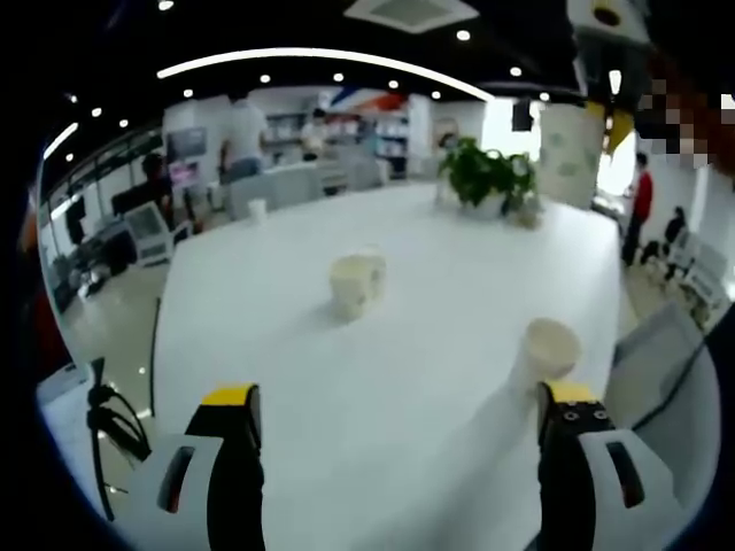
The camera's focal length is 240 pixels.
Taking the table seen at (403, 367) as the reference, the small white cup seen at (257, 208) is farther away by 46.7 cm.
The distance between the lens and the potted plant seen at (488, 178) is 72.9 cm.
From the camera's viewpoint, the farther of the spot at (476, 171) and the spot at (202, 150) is the spot at (202, 150).
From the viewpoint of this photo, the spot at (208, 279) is 47.9 cm away.
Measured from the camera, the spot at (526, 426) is 22.1 cm away.
